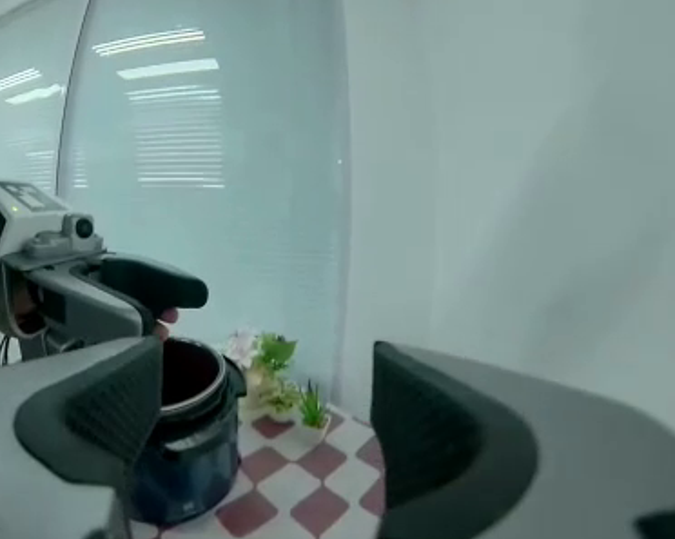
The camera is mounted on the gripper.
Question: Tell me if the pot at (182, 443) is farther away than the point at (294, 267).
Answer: No

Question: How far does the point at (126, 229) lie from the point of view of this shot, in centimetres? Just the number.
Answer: 74.3

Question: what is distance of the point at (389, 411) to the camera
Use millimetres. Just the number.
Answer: 84

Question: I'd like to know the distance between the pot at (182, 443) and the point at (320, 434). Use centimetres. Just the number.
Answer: 32.3

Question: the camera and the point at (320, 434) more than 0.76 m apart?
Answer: No

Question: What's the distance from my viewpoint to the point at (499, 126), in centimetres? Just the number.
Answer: 52.5

